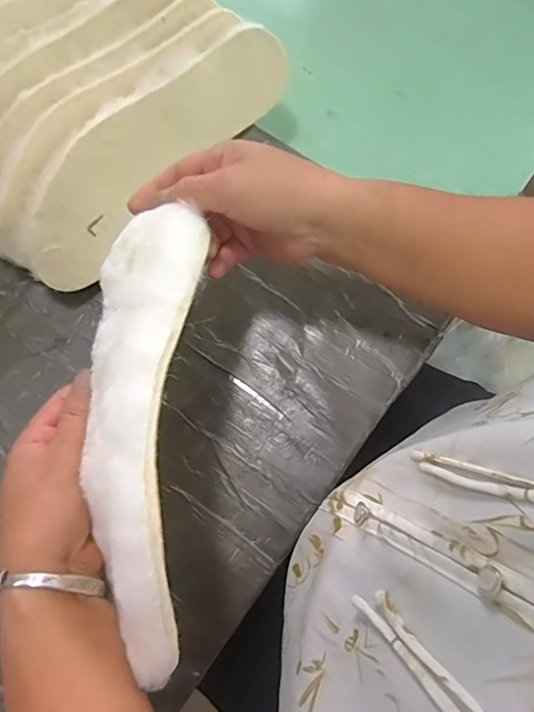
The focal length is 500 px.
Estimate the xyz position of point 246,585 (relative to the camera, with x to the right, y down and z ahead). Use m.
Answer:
(-0.016, 0.176, 0.388)

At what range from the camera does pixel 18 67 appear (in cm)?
39.9

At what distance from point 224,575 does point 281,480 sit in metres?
0.084

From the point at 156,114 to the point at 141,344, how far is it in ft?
0.762

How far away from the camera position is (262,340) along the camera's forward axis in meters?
0.432

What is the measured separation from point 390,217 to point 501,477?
0.161m

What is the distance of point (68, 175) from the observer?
0.386 metres

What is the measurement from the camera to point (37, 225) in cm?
38.4

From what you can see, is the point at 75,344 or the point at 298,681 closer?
the point at 298,681

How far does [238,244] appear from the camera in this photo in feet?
1.160

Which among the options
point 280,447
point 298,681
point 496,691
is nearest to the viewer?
point 496,691

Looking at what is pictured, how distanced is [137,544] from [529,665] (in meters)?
0.174

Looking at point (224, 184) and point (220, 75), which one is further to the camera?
point (220, 75)

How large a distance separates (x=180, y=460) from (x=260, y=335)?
12.4cm

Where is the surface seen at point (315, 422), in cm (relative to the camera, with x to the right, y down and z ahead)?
(4.0, 5.5, 41.4)

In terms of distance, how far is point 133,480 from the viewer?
0.248 metres

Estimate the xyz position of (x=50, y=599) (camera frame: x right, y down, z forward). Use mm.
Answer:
(-114, 128, 266)

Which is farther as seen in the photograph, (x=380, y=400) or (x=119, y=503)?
(x=380, y=400)

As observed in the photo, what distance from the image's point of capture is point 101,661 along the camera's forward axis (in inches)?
10.36

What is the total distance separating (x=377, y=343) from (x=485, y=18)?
0.436 m

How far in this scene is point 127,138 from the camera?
403mm

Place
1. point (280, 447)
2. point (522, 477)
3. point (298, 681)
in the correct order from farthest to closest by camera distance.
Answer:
point (280, 447) → point (298, 681) → point (522, 477)

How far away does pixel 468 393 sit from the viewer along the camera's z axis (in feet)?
1.720
